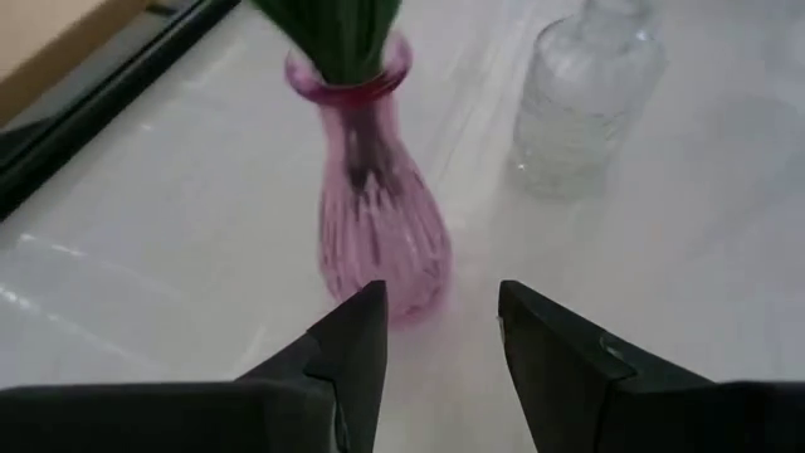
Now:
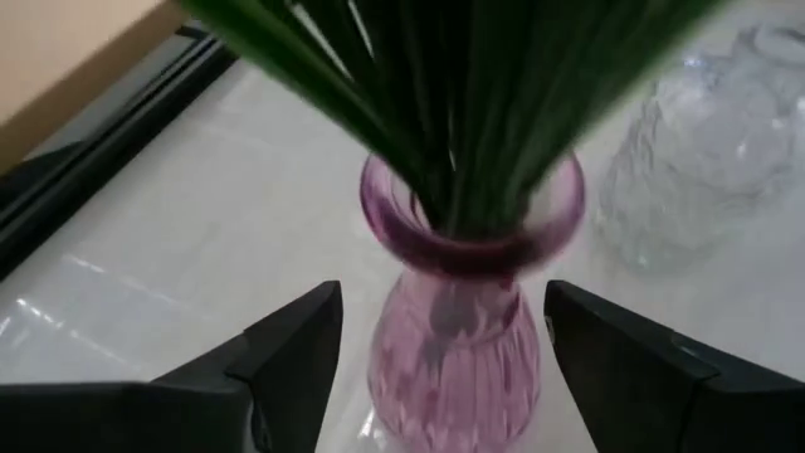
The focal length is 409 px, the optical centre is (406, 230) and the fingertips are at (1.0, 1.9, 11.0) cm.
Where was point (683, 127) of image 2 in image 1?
[558, 69]
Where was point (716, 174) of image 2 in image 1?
[582, 103]
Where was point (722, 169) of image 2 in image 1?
[586, 99]
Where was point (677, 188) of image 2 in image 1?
[558, 116]
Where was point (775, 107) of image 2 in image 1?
[616, 51]
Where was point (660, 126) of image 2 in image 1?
[542, 68]
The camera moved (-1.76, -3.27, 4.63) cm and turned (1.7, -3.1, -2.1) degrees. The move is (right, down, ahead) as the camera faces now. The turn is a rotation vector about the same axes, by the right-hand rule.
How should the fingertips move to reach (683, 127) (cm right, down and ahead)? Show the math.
In image 1: (558, 69)
Lens distortion: small
With the camera's turn undone = (558, 69) rotated by (-1.7, 3.1, 2.1) degrees = (588, 86)
Parallax in x = 588 - 683 = -95 px
Pixels from centre = 588 - 406 = 182 px
Depth = (focal length * move right - pixels from centre * move ahead) / parallax = (409 * (-1.76) - 182 * 4.63) / (-95) = (-719.84 - 842.66) / (-95) = -1562.5 / (-95) = 16.4 cm
Right of the camera: about 11.3 cm
Down from the camera: about -4.2 cm
From the fingertips = (right, down, depth) - fingertips = (11.3, -4.2, 16.4) - (1.0, 1.9, 11.0) = (10.3, -6.1, 5.4) cm
Would closing now pinch that exact spot? no
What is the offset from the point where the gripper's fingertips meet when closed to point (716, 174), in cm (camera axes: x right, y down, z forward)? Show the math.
In image 1: (582, 103)
Lens distortion: small
With the camera's turn undone = (582, 103) rotated by (-1.7, 3.1, 2.1) degrees = (612, 120)
Parallax in x = 612 - 716 = -104 px
Pixels from centre = 612 - 406 = 206 px
Depth = (focal length * move right - pixels from centre * move ahead) / parallax = (409 * (-1.76) - 206 * 4.63) / (-104) = (-719.84 - 953.78) / (-104) = -1673.62 / (-104) = 16.1 cm
Right of the camera: about 12.4 cm
Down from the camera: about -2.3 cm
From the fingertips = (right, down, depth) - fingertips = (12.4, -2.3, 16.1) - (1.0, 1.9, 11.0) = (11.4, -4.2, 5.1) cm
Would closing now pinch that exact spot? no
